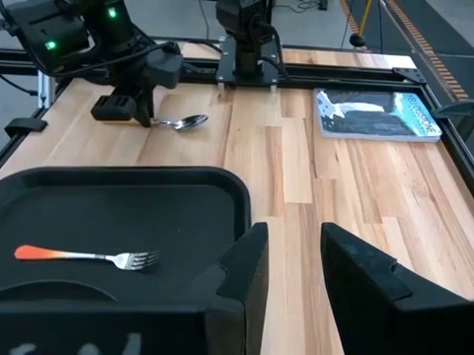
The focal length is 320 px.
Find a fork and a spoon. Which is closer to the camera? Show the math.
Fork: pixel (128, 260), depth ≈ 37.6 cm
Spoon: pixel (193, 121), depth ≈ 56.6 cm
Comparison: 37.6 < 56.6
Closer: fork
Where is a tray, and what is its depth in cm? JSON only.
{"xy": [91, 210], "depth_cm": 42.6}
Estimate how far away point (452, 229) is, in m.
0.45
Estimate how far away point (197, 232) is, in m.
0.41
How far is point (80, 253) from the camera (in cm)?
37.6
